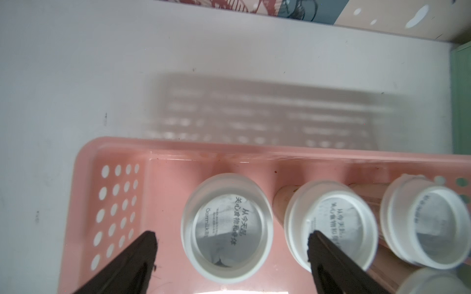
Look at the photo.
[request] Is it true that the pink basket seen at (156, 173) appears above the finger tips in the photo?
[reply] Yep.
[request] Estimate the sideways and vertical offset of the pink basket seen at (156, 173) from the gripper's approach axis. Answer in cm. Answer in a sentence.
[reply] You'd move 8.7 centimeters to the left and 2.5 centimeters down.
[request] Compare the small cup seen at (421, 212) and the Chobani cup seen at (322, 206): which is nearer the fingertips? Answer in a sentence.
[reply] That would be the Chobani cup.
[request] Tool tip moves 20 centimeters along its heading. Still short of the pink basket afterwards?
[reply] Nope.
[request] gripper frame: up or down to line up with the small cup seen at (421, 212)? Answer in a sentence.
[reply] In the gripper's frame, pointing straight at the small cup seen at (421, 212) requires the gripper to move down.
